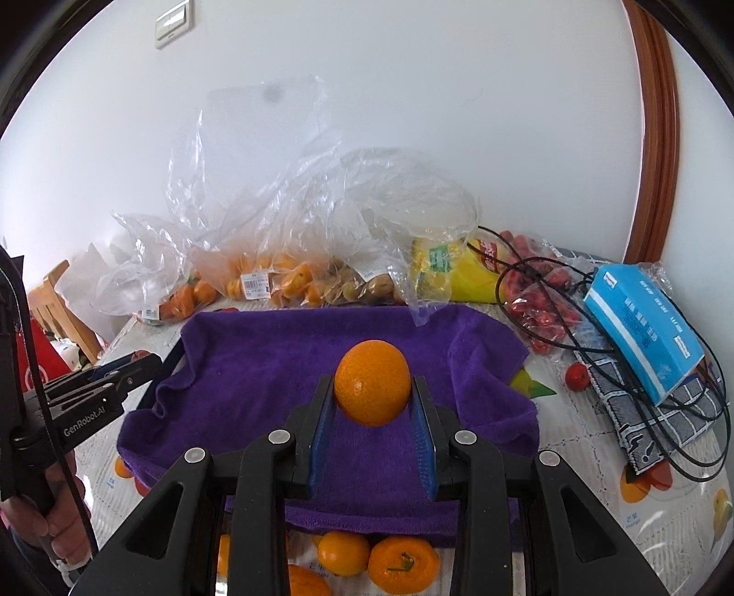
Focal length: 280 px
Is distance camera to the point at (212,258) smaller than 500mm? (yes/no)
Yes
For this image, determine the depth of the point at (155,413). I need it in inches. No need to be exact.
I'd say 8in.
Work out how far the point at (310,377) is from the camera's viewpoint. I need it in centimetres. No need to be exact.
Close to 26cm.
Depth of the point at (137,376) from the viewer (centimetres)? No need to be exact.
I'd estimate 14cm.
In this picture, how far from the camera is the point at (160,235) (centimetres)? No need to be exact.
Estimated at 24cm.
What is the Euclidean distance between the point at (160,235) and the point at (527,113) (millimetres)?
Around 502mm, point to point.
